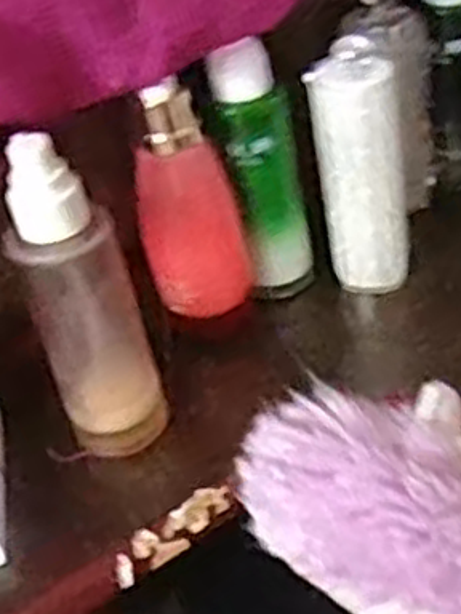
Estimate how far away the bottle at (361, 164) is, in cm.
51.5
